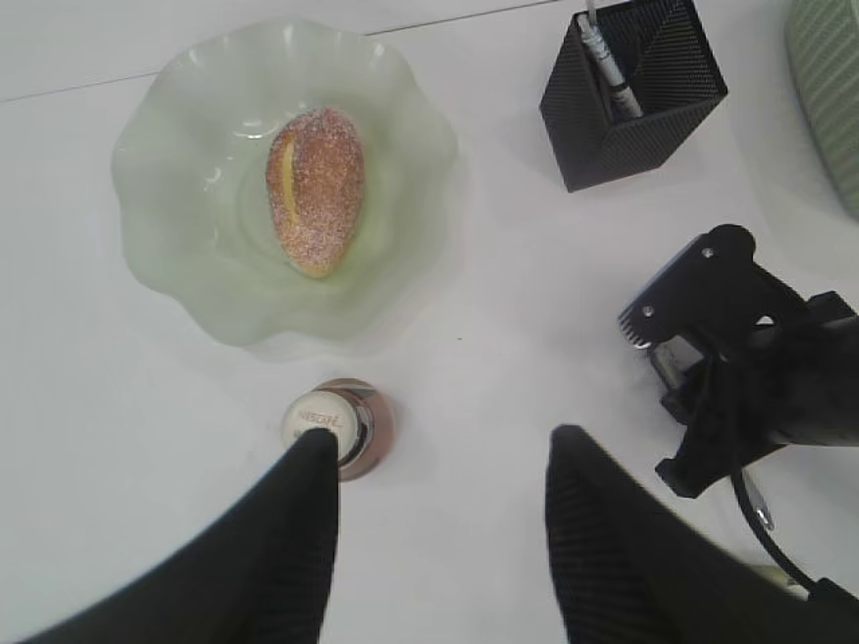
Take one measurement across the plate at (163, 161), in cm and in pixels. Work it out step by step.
True size ≈ 21.2 cm
Edges: (115, 191), (450, 171)
Size in the image = √((450 − 115)² + (191 − 171)²) = 336 px
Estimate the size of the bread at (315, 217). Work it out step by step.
True size ≈ 11.0 cm
Edges: (315, 110), (315, 278)
Size in the image = 278 − 110 = 168 px
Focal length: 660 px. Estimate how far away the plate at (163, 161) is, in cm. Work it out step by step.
Distance = focal length × true size / size in the image = 660 × 21.2 / 336 = 41.6 cm
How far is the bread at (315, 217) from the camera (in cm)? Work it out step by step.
Distance = focal length × true size / size in the image = 660 × 11.0 / 168 = 43.2 cm
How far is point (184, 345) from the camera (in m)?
0.457
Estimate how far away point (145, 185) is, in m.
0.430
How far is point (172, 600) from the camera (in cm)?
6.8
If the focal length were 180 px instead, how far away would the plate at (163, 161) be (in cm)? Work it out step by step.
Distance = focal length × true size / size in the image = 180 × 21.2 / 336 = 11.4 cm
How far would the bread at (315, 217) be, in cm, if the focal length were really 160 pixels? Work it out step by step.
Distance = focal length × true size / size in the image = 160 × 11.0 / 168 = 10.5 cm
